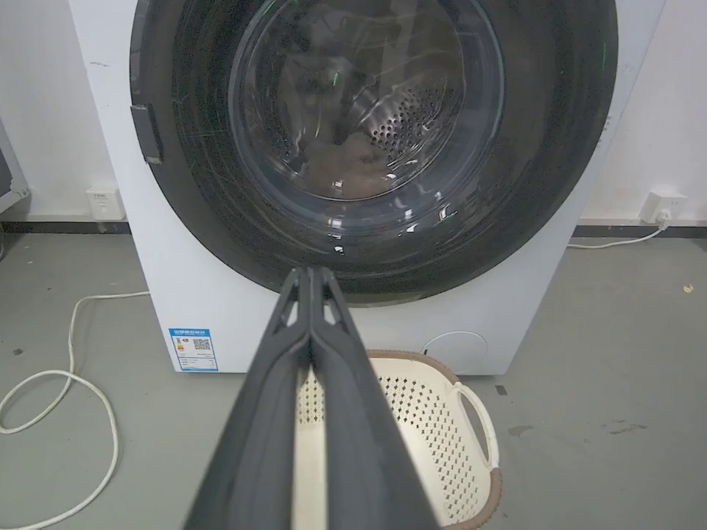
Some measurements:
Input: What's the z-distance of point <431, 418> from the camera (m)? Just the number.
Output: 0.572
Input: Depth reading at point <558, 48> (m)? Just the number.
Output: 0.353
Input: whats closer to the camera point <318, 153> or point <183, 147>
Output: point <183, 147>
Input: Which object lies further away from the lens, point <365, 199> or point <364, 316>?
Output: point <364, 316>
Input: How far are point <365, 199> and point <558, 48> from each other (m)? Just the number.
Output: 0.262
